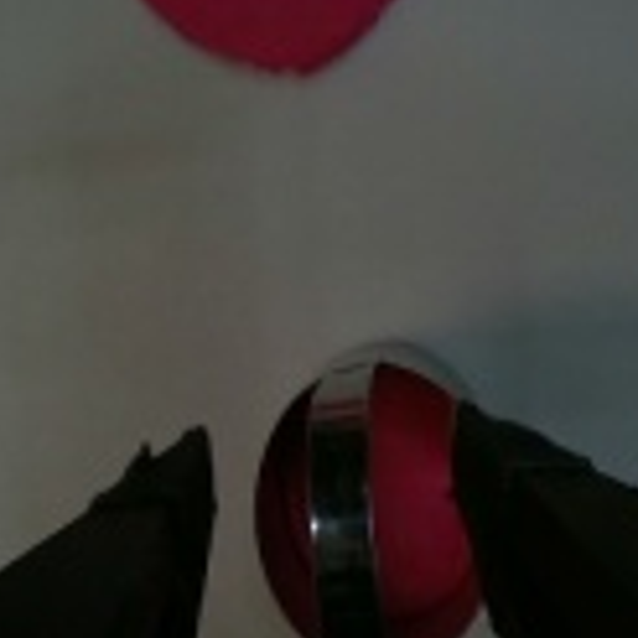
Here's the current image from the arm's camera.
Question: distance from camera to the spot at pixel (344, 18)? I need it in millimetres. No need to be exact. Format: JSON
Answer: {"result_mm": 204}

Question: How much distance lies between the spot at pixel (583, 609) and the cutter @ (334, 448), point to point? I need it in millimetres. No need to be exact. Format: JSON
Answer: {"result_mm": 58}

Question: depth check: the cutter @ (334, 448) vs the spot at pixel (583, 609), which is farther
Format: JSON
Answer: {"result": "cutter @ (334, 448)"}

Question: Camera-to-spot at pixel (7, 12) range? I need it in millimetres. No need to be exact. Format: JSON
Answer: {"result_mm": 218}

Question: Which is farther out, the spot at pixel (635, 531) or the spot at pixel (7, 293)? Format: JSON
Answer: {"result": "spot at pixel (7, 293)"}

